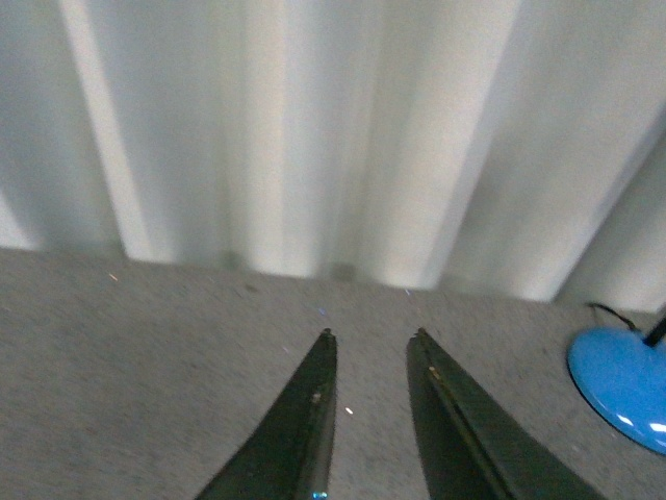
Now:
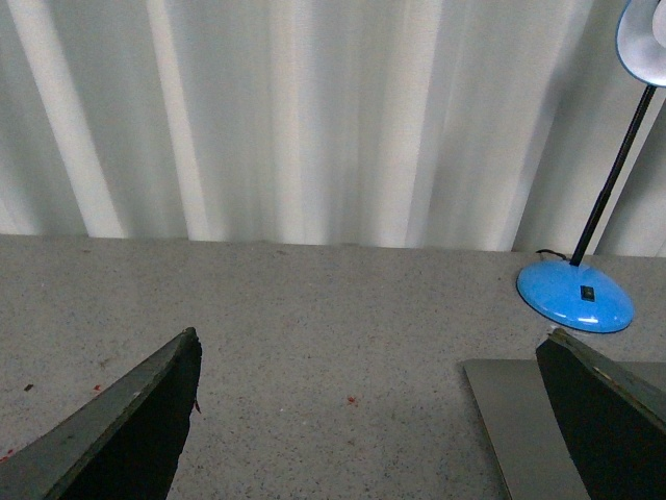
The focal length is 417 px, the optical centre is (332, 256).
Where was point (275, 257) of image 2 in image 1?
[240, 297]
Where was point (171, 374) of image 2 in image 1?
on the gripper
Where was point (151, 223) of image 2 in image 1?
[71, 230]
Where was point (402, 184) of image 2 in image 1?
[426, 211]
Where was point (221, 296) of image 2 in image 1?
[152, 367]
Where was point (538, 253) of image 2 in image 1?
[590, 308]
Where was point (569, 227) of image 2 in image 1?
[638, 277]
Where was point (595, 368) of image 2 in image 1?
on the gripper
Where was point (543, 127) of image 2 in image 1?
[643, 148]
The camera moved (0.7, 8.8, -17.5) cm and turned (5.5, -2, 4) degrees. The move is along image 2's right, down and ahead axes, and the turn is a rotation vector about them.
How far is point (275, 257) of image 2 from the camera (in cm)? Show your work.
Match in image 1: (240, 297)
Lens distortion: small
Corrected for the turn = (240, 297) rotated by (-5.5, 2, -4) degrees = (258, 343)
Disparity in y = 343 - 257 = 86 px
Pixels from centre = 343 - 256 = 87 px
Depth = (focal length × move down - pixels from centre × move ahead) / disparity = (417 × 8.8 - 87 × (-17.5)) / 86 = (3669.6 - (-1522.5)) / 86 = 5192.1 / 86 = 60.4 cm
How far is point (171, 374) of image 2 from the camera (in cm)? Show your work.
Match in image 1: it moves with the camera, so can't triangulate
Depth by eye ≈ 8.1 cm
